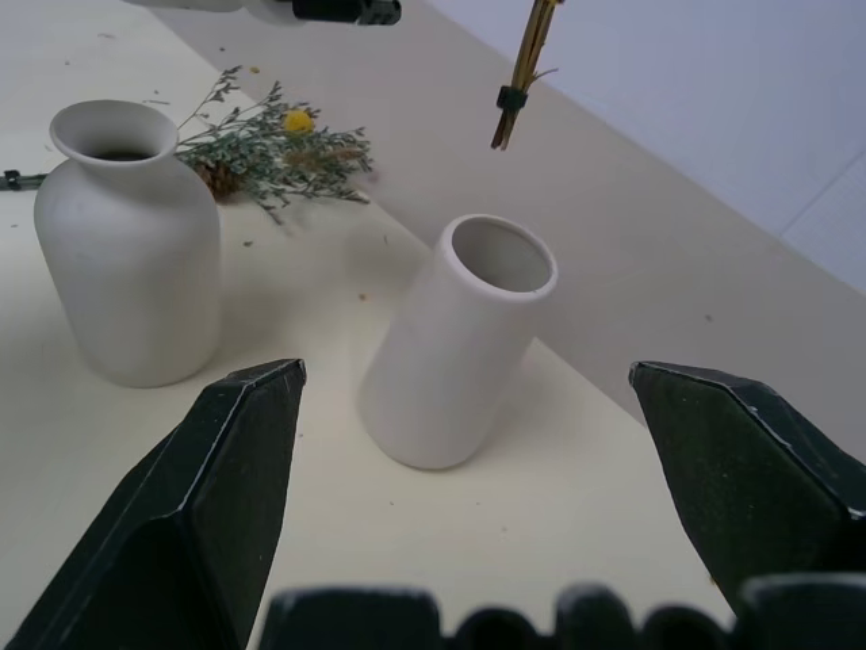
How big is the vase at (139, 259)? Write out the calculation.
Real size: about 14.6 cm
Opposite edges: (84, 103), (182, 378)
Apparent size = sqrt((182 - 84)^2 + (378 - 103)^2) = 292 px
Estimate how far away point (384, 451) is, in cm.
31.9
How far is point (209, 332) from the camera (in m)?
0.303
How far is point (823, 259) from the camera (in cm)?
61.1
